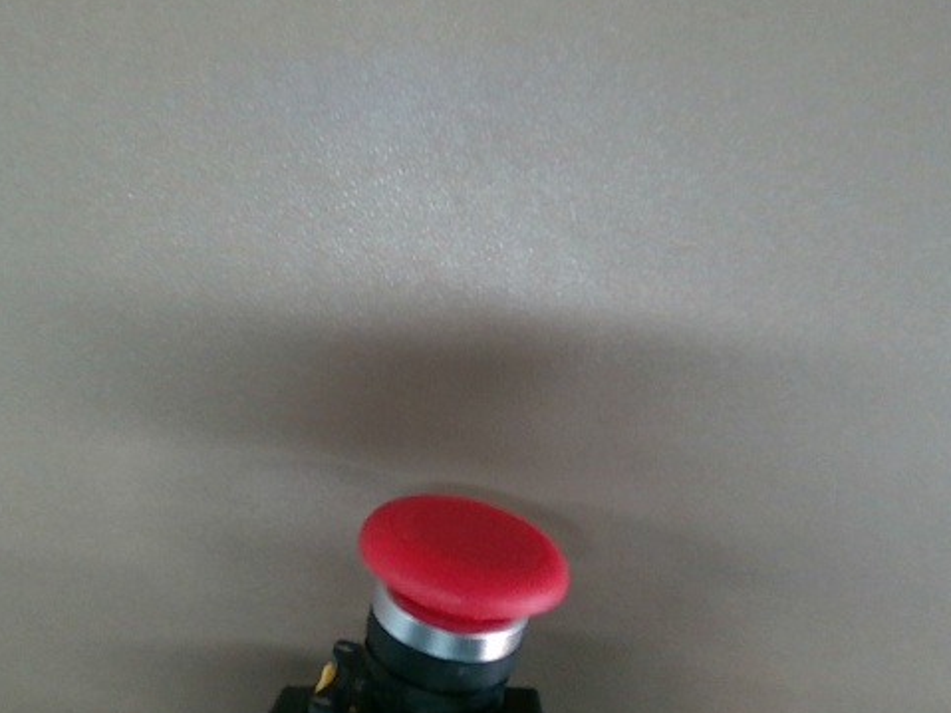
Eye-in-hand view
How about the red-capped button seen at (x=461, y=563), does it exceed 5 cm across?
No.
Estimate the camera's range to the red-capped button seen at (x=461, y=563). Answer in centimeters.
The depth is 13.9 cm.
